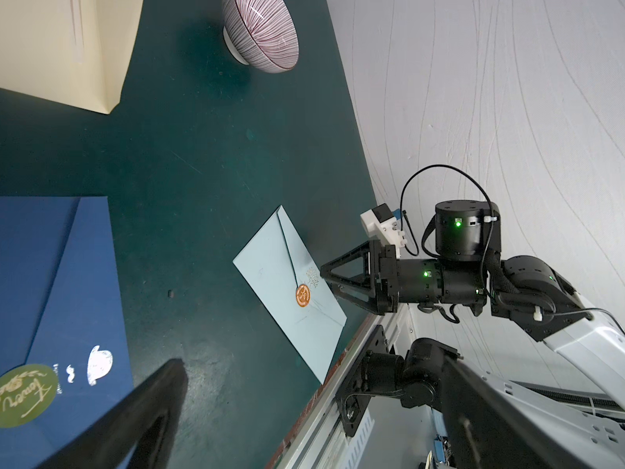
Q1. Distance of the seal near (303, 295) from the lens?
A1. ~37.6 cm

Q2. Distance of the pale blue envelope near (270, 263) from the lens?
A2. ~33.2 cm

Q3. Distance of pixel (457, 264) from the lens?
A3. ~33.4 cm

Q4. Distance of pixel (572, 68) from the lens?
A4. ~45.8 cm

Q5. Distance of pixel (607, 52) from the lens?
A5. ~43.2 cm

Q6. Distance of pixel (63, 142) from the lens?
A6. ~18.7 cm

